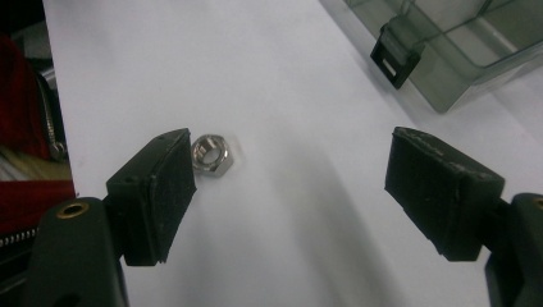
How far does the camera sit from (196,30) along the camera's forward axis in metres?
0.200

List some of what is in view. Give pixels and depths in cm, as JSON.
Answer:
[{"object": "nut", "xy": [213, 154], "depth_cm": 15.9}]

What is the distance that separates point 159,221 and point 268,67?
0.435 feet

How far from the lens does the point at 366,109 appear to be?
6.26 inches

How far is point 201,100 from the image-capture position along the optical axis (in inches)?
6.92

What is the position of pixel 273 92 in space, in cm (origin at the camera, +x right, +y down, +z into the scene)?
(0.1, -3.7, 17.1)

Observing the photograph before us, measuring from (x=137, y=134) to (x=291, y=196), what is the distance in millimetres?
103

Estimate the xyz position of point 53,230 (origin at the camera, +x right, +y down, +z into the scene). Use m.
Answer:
(-0.048, 0.017, 0.061)

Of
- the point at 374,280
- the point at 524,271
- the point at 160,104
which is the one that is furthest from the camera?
the point at 160,104

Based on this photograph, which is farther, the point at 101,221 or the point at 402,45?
the point at 402,45

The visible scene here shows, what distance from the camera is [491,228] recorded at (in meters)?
0.069

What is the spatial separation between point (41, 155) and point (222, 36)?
0.575 feet

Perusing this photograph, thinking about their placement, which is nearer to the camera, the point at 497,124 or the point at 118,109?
the point at 497,124

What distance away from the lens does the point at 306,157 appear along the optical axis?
15.3 centimetres

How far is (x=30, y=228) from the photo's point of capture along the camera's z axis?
16.8 cm

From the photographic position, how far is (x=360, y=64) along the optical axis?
171 millimetres

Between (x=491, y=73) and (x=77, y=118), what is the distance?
23.2cm

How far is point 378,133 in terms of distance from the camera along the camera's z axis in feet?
0.501
